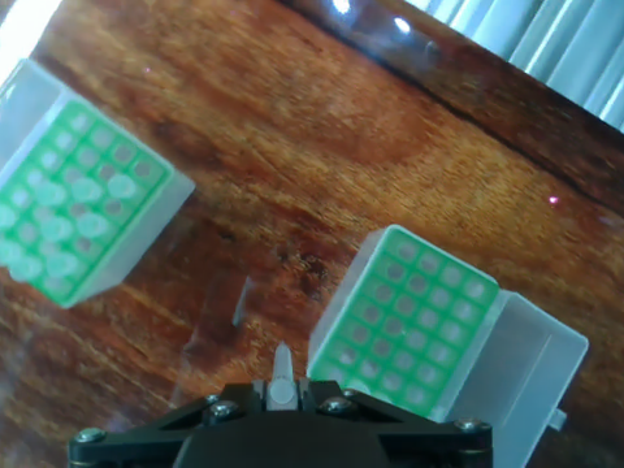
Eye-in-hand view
At what distance from the camera does point (424, 382) appear?
40 centimeters
Find the distance between point (424, 382) and point (242, 40).
33 centimeters
what is distance between point (102, 85) and point (30, 228)
19 centimeters
Estimate the camera's range to point (407, 269).
40 centimeters
